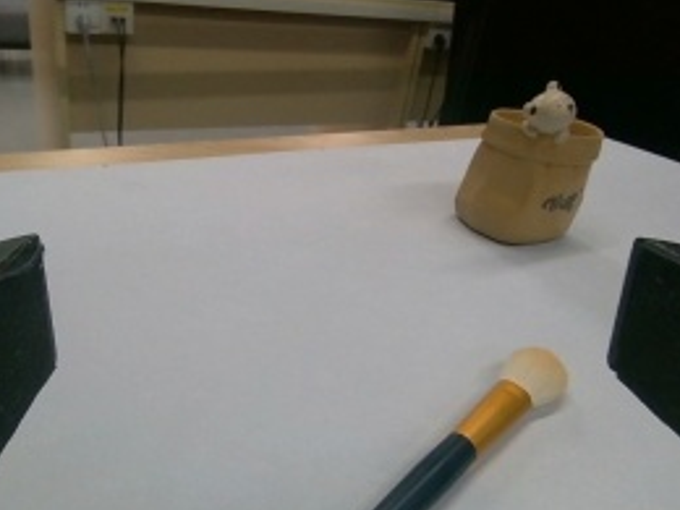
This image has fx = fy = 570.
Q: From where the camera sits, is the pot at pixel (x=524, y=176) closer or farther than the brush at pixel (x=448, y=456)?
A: farther
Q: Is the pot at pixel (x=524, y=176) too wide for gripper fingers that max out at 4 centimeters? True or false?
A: true
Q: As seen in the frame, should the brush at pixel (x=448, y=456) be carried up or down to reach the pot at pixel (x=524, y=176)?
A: up
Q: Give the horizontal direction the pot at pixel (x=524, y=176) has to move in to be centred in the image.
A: left
